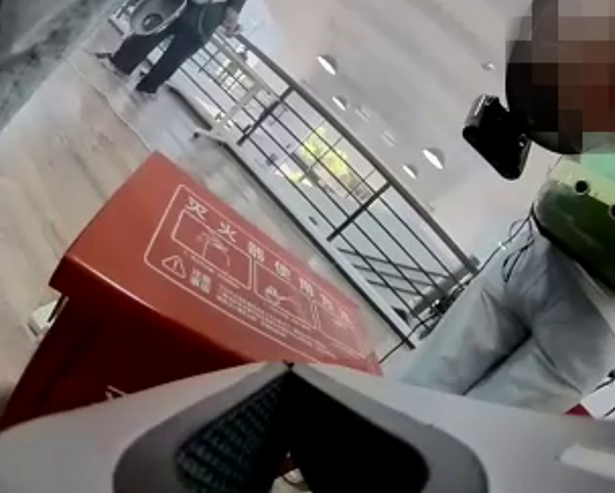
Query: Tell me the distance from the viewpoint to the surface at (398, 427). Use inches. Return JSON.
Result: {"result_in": 2.8}
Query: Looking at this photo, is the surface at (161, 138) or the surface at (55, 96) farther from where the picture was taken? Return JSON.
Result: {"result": "surface at (161, 138)"}
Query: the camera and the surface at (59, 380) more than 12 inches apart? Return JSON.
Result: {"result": false}
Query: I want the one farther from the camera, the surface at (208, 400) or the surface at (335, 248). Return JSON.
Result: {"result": "surface at (335, 248)"}
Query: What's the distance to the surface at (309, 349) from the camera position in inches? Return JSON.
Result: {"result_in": 10.8}
